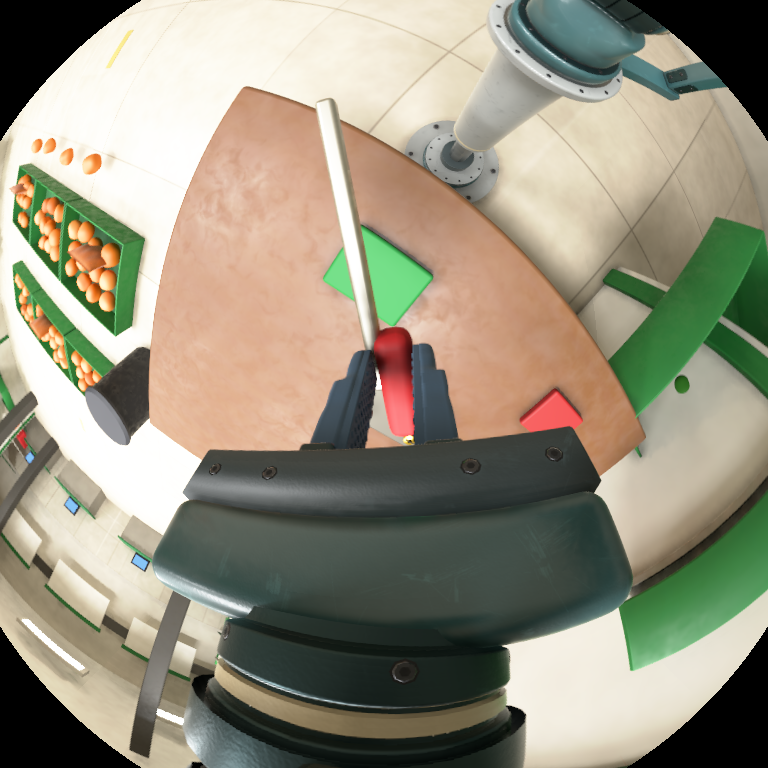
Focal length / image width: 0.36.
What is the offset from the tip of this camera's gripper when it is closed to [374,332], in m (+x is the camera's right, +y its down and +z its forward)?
(-0.011, -0.016, -0.007)

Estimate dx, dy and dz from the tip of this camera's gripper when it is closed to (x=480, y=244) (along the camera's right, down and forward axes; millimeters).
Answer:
(131, -186, 185)

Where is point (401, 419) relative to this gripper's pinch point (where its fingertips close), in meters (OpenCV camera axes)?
(0.005, 0.034, 0.018)

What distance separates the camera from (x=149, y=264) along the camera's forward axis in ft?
3.60

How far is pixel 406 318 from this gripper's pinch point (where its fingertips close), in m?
0.28

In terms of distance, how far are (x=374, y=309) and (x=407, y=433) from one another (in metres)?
0.08

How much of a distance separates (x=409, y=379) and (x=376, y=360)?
0.02m

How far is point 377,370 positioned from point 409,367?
0.063ft

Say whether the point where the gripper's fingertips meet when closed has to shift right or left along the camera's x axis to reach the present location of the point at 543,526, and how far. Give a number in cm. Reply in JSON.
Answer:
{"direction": "right", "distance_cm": 2.4}

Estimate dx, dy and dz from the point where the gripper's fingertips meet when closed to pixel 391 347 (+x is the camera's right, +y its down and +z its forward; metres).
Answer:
(-0.002, -0.007, -0.009)

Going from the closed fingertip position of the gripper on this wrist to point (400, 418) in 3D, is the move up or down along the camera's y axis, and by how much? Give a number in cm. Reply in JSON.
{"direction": "down", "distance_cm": 3.4}

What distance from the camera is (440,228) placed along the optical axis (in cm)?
33.1

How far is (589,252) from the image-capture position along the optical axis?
3.079 feet

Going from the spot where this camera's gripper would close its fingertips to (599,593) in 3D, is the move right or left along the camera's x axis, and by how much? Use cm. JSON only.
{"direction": "right", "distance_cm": 3.0}

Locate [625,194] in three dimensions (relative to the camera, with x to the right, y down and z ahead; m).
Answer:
(1.178, -0.925, 0.723)

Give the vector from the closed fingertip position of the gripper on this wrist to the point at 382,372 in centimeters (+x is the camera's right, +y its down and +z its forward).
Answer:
(-0.7, 0.6, 0.1)

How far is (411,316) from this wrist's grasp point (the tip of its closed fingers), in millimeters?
274

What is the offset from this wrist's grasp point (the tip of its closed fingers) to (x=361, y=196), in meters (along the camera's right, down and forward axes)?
(-0.037, -0.245, 0.161)

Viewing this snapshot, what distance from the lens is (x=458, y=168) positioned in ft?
2.37

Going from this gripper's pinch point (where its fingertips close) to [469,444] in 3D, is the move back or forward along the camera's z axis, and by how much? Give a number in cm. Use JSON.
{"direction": "back", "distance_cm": 8.9}
